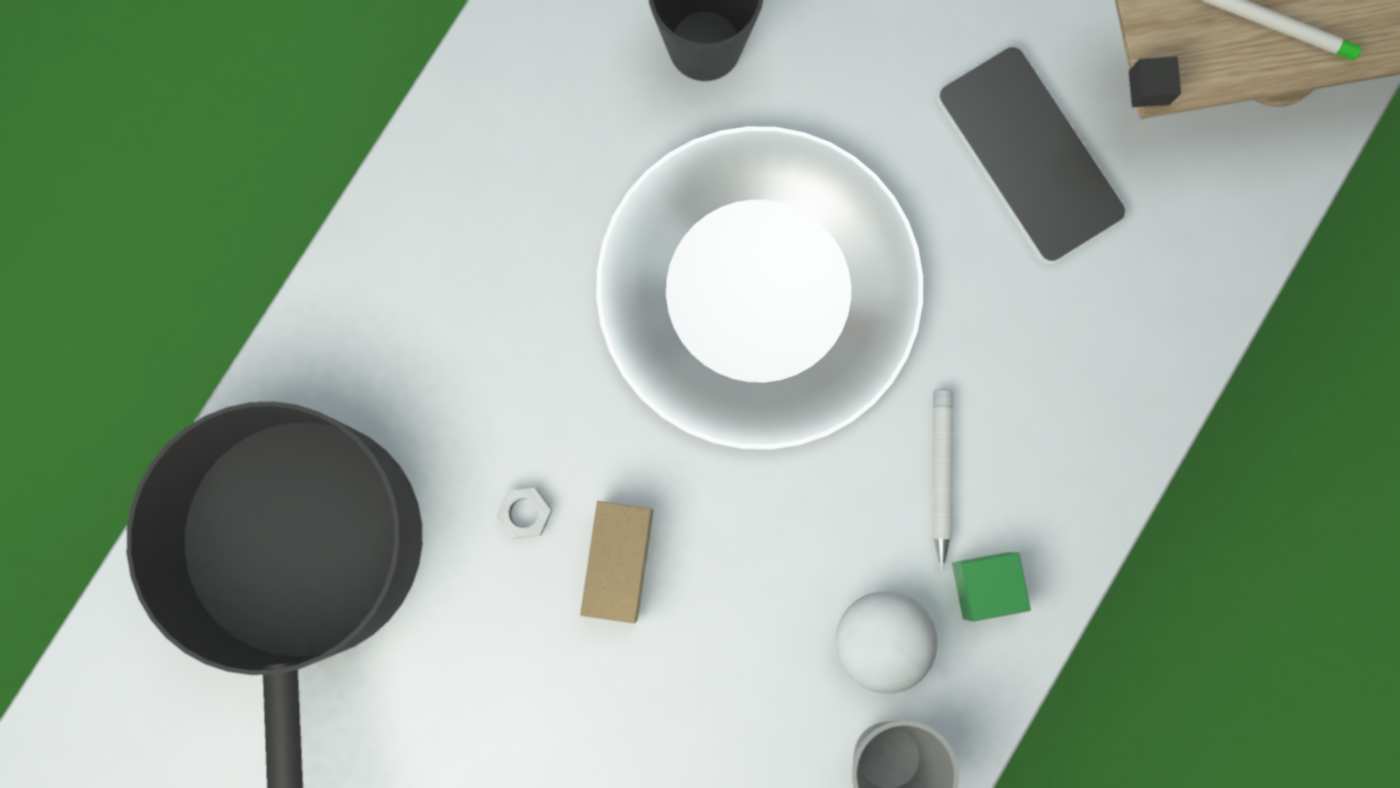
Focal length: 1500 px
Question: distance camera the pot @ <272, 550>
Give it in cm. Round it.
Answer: 102 centimetres

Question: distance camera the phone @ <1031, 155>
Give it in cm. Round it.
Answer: 105 centimetres

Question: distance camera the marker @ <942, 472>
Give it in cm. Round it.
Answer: 102 centimetres

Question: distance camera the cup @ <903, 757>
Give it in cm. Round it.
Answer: 101 centimetres

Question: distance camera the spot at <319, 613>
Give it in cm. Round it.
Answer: 102 centimetres

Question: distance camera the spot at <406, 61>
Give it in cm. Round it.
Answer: 177 centimetres

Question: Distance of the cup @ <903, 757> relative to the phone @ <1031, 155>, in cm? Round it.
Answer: 42 centimetres

